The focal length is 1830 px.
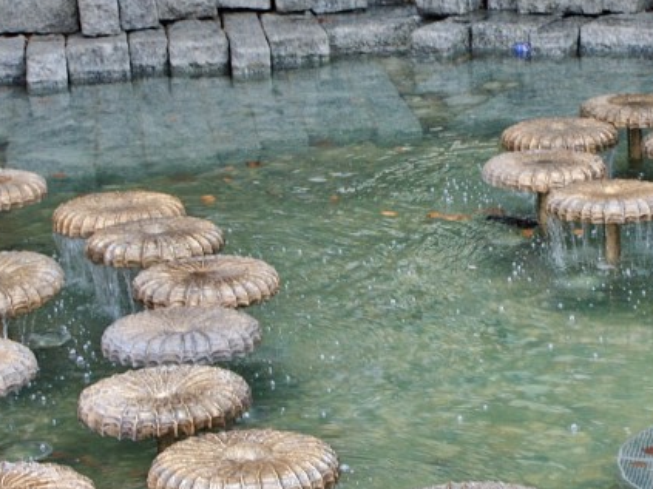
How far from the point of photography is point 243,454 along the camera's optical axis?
5.99 meters

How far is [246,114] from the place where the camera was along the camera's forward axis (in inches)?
446

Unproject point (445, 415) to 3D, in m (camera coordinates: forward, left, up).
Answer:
(7.07, -0.46, -0.66)

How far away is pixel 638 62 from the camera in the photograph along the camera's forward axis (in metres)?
12.1

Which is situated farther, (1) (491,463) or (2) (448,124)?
(2) (448,124)

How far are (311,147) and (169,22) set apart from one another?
270cm

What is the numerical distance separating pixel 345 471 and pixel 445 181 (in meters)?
3.44

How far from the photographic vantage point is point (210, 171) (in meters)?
10.2

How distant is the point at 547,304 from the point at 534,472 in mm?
1662

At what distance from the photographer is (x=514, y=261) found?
863cm

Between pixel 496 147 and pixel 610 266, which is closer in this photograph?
pixel 610 266

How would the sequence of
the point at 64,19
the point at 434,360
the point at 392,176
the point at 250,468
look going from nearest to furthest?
the point at 250,468 < the point at 434,360 < the point at 392,176 < the point at 64,19

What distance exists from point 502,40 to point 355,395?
18.6 feet

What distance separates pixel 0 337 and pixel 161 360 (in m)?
0.92

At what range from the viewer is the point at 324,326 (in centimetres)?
800

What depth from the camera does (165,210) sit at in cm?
857

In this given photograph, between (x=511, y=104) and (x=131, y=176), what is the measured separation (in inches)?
98.4

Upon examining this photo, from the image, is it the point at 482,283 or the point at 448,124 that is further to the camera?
the point at 448,124

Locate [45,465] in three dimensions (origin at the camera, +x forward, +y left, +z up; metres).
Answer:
(6.07, 0.92, -0.72)

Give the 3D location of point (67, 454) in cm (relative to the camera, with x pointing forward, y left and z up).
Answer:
(696, 97, -79)

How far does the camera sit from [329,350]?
7.74 meters

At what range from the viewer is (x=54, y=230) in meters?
8.74

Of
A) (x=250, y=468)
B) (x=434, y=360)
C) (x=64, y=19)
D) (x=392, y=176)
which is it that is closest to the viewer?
(x=250, y=468)
